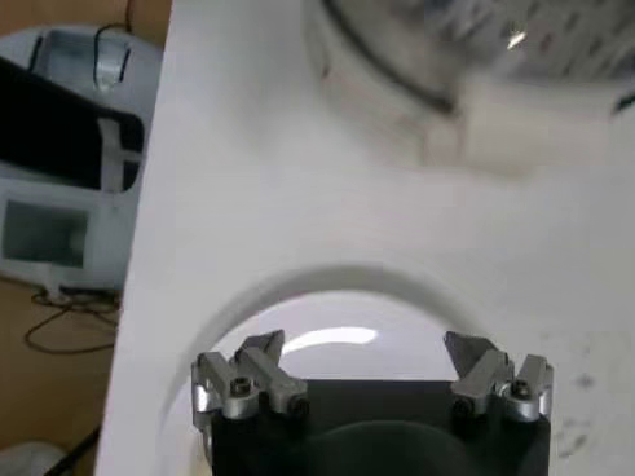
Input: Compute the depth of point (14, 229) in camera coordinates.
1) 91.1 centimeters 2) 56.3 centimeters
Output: 1) 91.1 centimeters
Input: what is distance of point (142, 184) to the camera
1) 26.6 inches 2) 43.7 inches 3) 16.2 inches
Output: 3) 16.2 inches
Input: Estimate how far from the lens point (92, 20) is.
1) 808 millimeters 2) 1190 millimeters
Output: 2) 1190 millimeters
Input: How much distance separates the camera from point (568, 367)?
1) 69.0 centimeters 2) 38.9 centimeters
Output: 2) 38.9 centimeters
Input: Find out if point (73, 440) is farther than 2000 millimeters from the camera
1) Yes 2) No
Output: 2) No
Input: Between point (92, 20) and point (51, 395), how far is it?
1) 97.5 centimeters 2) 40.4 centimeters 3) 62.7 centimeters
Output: 1) 97.5 centimeters
